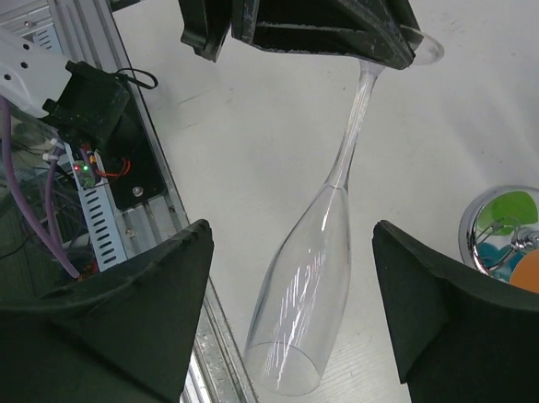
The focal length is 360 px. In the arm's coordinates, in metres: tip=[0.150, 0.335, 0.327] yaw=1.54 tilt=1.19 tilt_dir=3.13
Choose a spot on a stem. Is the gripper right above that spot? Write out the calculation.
Stem: pixel (369, 70)
Going straight down, the gripper lands at: (306, 275)
Error right in the image ~ 0.039 m
Error up in the image ~ 0.087 m
Image right, in the arm's axes = (cos(yaw), sin(yaw)) = (cos(1.54), sin(1.54)) = (0.031, 1.000)
Image up, in the arm's axes = (-sin(yaw), cos(yaw)) = (-1.000, 0.031)
Move = error right * image right + error up * image up = 0.039 * (0.031, 1.000) + 0.087 * (-1.000, 0.031) = (-0.086, 0.042) m
New position = tip + move = (0.150, 0.335) + (-0.086, 0.042) = (0.064, 0.377) m
Length of the move = sqrt((-0.086)**2 + 0.042**2) = 0.096 m
Lined up (within 0.02 m)? 0.096 >= 0.02, so no
